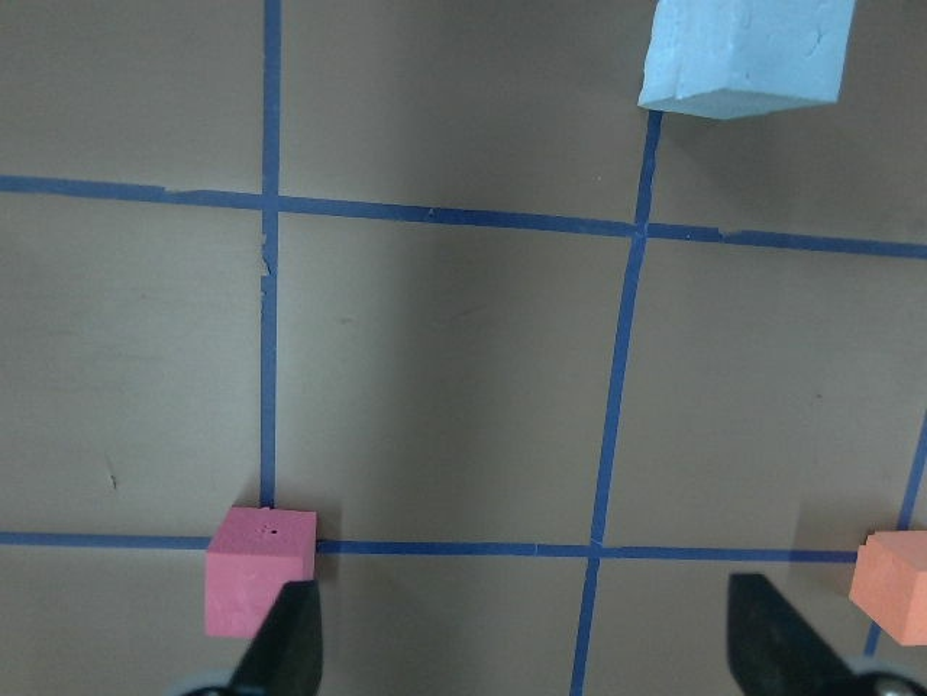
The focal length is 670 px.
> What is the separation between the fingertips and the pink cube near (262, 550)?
Close to 0.303 m.
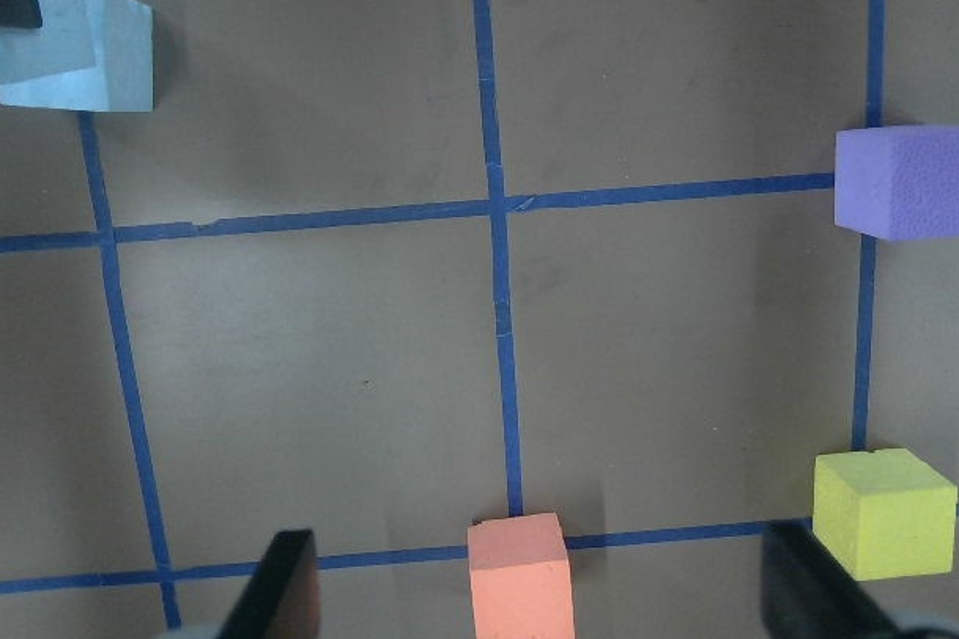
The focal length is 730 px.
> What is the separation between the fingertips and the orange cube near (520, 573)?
Close to 0.308 m.
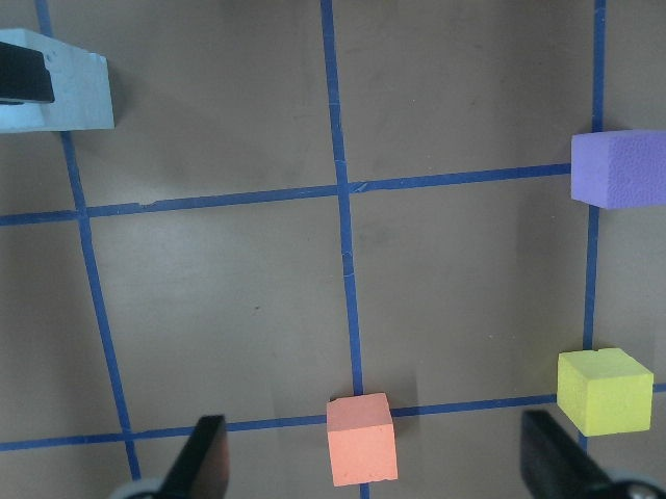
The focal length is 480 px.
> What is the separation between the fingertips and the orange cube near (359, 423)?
Close to 0.305 m.
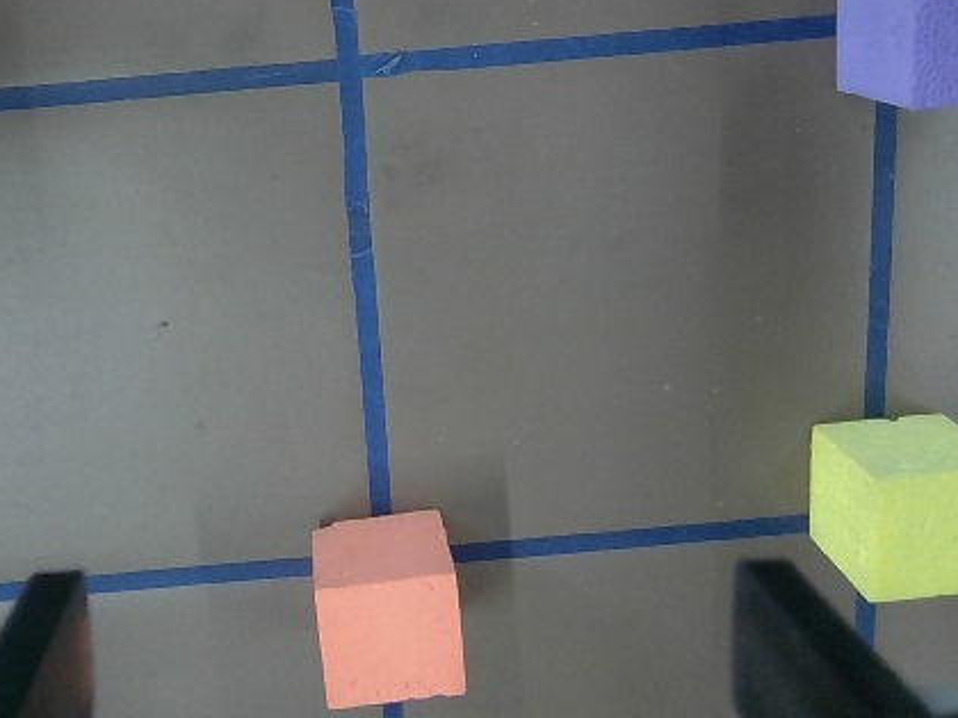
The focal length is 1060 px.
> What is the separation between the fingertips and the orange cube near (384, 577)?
Close to 0.309 m.
